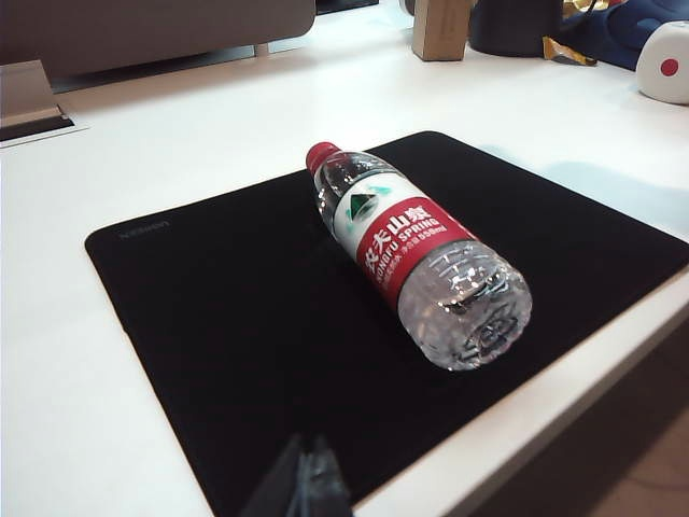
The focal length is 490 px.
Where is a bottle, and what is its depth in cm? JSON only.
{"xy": [460, 301], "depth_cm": 23.2}
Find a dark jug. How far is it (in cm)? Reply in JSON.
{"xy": [506, 27], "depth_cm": 76.7}
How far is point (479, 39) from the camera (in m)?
0.805
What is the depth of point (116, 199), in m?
0.420
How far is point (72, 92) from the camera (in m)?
0.649
